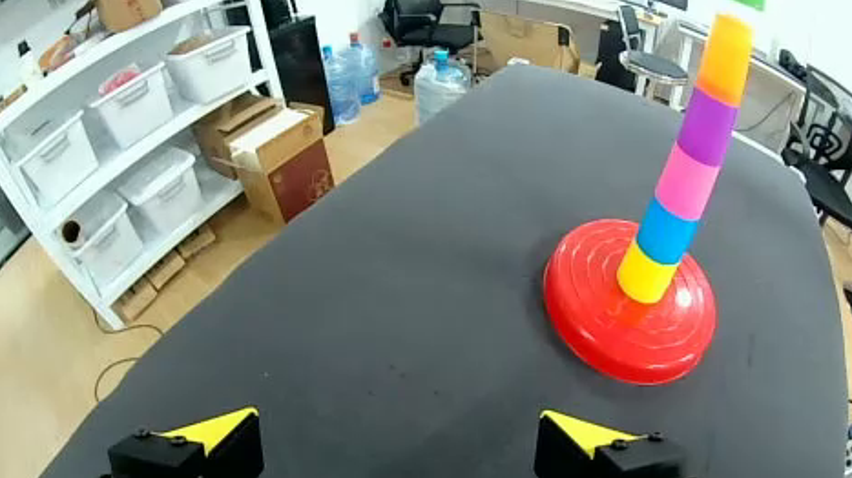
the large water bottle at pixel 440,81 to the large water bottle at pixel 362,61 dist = 24.7 inches
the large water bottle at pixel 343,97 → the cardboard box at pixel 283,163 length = 37.9 inches
